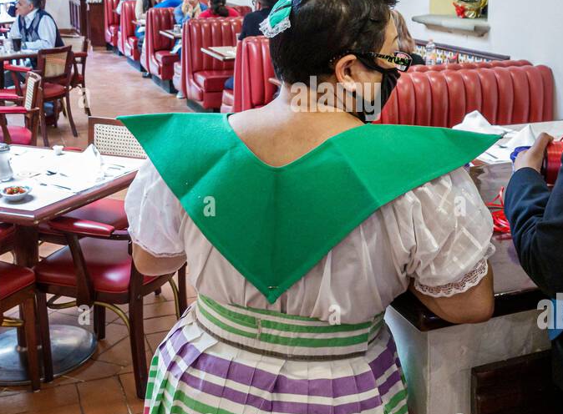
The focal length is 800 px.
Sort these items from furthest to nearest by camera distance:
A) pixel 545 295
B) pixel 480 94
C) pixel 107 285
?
pixel 480 94, pixel 107 285, pixel 545 295

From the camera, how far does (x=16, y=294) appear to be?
3546 mm

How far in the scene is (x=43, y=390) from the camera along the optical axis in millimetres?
3774

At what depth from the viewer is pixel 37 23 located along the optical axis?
8481 mm

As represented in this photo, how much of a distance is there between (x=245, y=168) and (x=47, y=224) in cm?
248

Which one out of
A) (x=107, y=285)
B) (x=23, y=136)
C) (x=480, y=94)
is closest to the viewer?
(x=107, y=285)

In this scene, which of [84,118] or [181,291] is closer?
[181,291]

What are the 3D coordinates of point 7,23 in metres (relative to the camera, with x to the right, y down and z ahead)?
(-4.35, -2.93, 12.76)

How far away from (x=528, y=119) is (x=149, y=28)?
764 cm

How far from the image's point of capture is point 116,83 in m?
12.0

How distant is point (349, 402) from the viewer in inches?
60.8

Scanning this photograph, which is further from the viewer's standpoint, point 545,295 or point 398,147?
point 545,295

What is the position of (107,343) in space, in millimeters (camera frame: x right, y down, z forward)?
(-889, 694, 4238)

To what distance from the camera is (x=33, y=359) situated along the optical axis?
12.2 feet

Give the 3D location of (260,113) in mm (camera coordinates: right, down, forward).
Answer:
(-40, -178, 1502)

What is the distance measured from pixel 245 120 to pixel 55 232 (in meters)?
2.55

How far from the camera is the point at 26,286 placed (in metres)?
3.59

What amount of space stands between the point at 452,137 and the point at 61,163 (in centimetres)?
304

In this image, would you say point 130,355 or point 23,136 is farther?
point 23,136

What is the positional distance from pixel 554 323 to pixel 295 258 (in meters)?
0.62

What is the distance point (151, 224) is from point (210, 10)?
9530mm

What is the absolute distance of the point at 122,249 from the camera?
386cm

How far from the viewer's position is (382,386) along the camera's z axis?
63.6 inches
